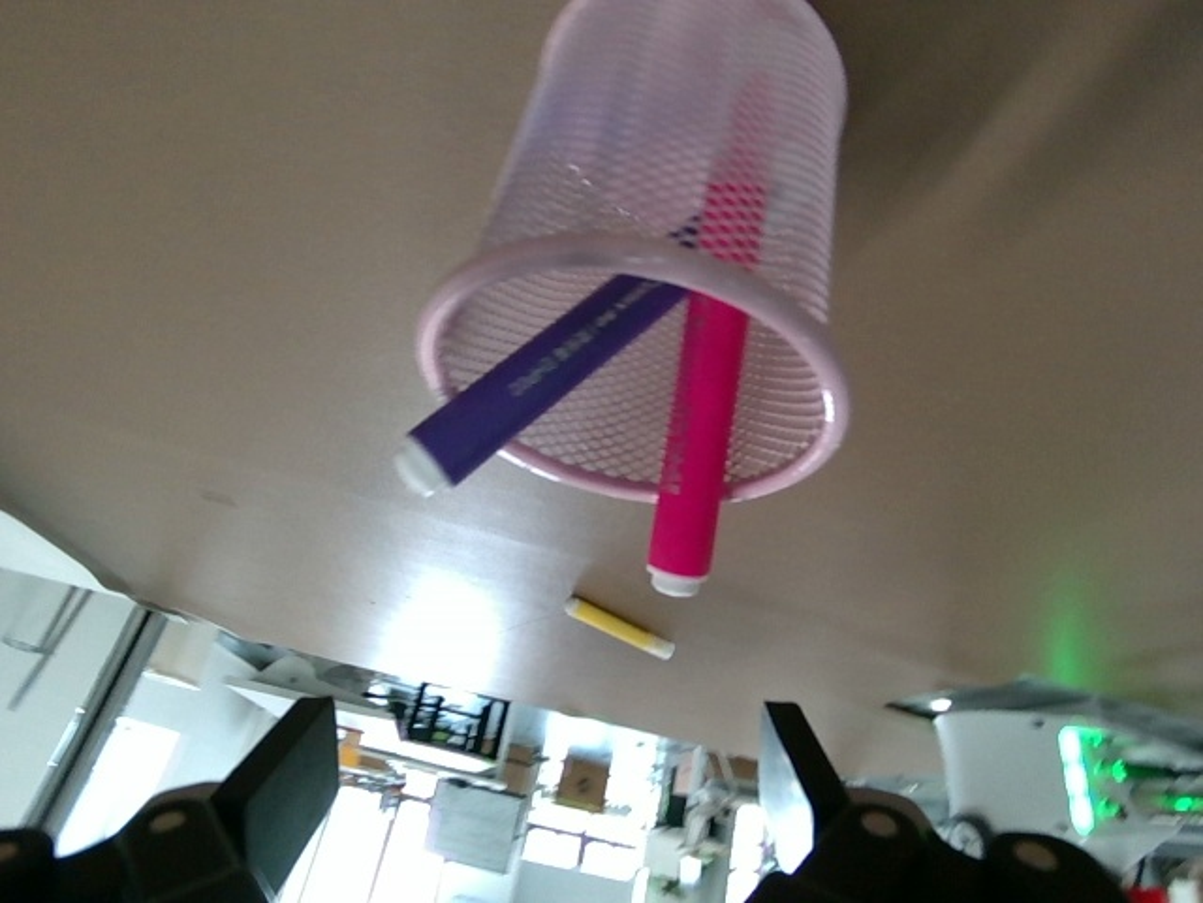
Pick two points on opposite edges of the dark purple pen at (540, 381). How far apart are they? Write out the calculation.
Physical size ≈ 1.3 cm
Opposite edges: (517, 352), (558, 402)
Size in the image = √((558 − 517)² + (402 − 352)²) = 65 px
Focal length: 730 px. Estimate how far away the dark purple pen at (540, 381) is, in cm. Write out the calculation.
Distance from the camera = focal length × physical size / size in the image = 730 × 1.3 / 65 = 14.6 cm
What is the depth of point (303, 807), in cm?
13.3
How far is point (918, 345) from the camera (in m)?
0.259
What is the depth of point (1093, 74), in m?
0.168
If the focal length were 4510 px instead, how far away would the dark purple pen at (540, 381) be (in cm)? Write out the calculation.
Distance from the camera = focal length × physical size / size in the image = 4510 × 1.3 / 65 = 90.2 cm
